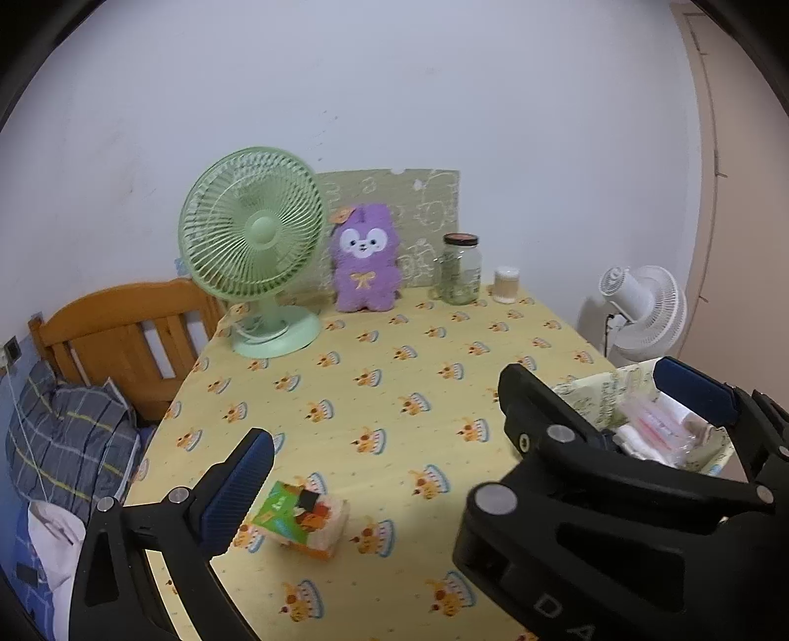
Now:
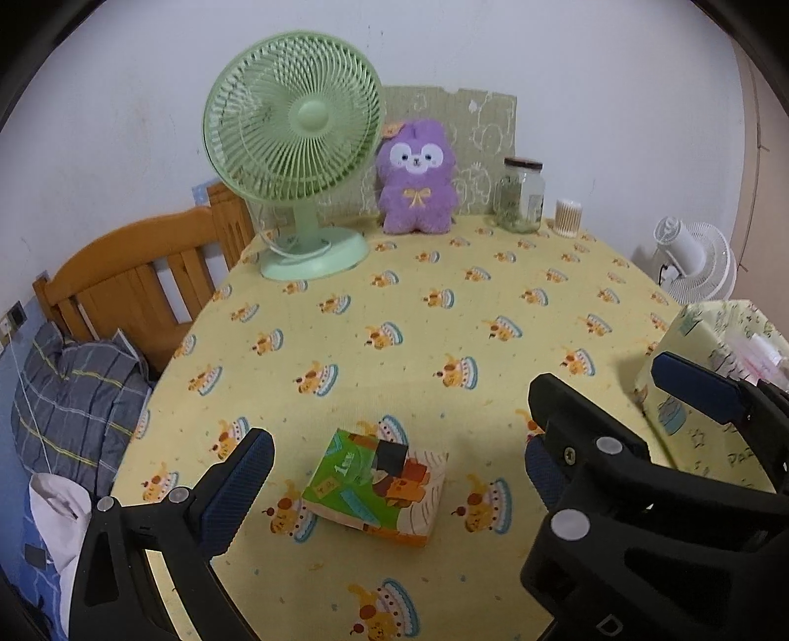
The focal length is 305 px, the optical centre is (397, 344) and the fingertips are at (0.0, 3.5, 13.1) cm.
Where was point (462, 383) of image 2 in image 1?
[372, 450]
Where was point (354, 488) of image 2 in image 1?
[283, 518]
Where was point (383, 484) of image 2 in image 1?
[301, 517]
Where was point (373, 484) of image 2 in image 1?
[295, 516]
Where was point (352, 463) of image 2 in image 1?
[283, 502]
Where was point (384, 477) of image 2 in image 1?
[302, 512]
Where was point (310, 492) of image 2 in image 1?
[256, 519]
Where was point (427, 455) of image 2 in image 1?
[331, 500]
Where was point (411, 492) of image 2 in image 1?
[317, 522]
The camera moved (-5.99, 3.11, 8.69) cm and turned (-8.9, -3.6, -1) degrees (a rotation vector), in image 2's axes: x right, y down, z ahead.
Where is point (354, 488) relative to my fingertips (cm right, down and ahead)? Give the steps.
In image 1: (283, 518)
Lens distortion: too large to triangulate
Depth by eye ≈ 14.7 cm
Right of the camera ≈ -2.3 cm
Down from the camera ≈ 7.6 cm
Offset = (right, down, depth) - fingertips = (-2.3, 7.6, 14.7) - (0.0, 3.5, 13.1) = (-2.3, 4.1, 1.6) cm
If I closed now, would that point be between the fingertips? no
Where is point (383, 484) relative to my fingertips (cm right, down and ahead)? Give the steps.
In image 1: (301, 517)
Lens distortion: too large to triangulate
Depth by eye ≈ 15.0 cm
Right of the camera ≈ -0.8 cm
Down from the camera ≈ 7.5 cm
Offset = (right, down, depth) - fingertips = (-0.8, 7.5, 15.0) - (0.0, 3.5, 13.1) = (-0.8, 4.0, 1.9) cm
If I closed now, would that point be between the fingertips? no
